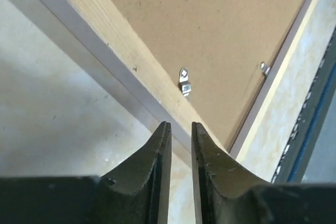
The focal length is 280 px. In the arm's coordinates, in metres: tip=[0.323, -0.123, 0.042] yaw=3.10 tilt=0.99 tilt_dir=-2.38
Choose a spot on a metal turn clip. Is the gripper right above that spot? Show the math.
Metal turn clip: pixel (185, 81)
Where the gripper would land: (143, 117)
Offset right in the image ≈ 0.027 m
Offset up in the image ≈ 0.020 m
Image right, in the arm's axes = (cos(yaw), sin(yaw)) = (cos(3.10), sin(3.10)) = (-0.999, 0.042)
Image up, in the arm's axes = (-sin(yaw), cos(yaw)) = (-0.042, -0.999)
Move = offset right × image right + offset up × image up = 0.027 × (-0.999, 0.042) + 0.020 × (-0.042, -0.999) = (-0.028, -0.019) m
Target = tip + move = (0.323, -0.123) + (-0.028, -0.019) = (0.295, -0.142) m
Length of the move = √((-0.028)² + (-0.019)²) = 0.034 m
Lined up (within 0.02 m)? 0.034 ≥ 0.02, so no
